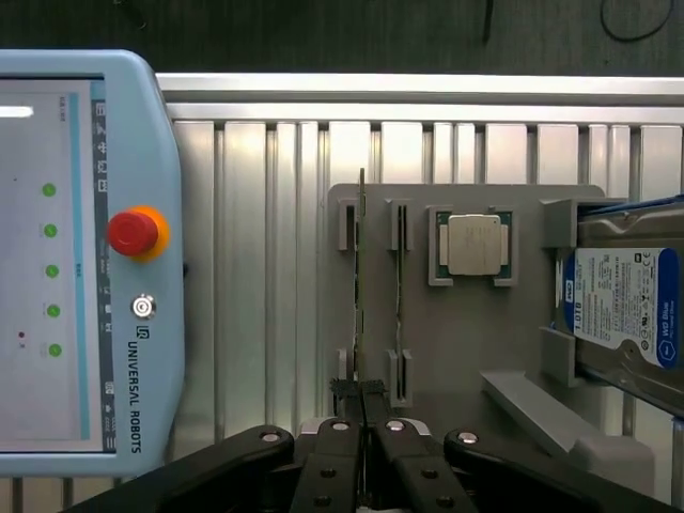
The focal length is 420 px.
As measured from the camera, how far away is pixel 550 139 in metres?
0.320

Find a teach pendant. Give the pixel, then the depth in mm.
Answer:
(160, 160), 281 mm

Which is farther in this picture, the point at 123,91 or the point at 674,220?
the point at 123,91

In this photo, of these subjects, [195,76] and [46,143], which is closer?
[46,143]

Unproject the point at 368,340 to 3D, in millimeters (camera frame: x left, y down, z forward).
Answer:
(-20, 59, 314)

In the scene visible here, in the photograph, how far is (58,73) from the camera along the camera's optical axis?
27.9 centimetres

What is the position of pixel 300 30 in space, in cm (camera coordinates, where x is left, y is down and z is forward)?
(11.2, -64.1, 115.8)

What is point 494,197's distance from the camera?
1.030 feet

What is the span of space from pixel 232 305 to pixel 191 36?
1.109m

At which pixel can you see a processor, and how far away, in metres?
[477,244], 0.300 metres

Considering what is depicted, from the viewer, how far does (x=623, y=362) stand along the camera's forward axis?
23.4 centimetres

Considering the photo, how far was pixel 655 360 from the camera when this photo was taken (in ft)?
0.687

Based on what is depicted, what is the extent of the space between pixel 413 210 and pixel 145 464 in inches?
10.19

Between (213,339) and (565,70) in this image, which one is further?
(565,70)

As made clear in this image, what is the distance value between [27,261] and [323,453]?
11.63 inches

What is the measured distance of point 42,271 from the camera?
0.953ft

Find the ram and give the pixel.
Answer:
(361, 289)

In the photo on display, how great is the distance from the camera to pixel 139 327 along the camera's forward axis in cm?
28.7

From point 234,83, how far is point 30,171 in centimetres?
15.5

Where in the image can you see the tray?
[470, 341]

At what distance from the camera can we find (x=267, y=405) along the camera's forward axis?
1.067ft

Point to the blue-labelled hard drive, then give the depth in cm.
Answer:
(625, 310), 23.2 cm
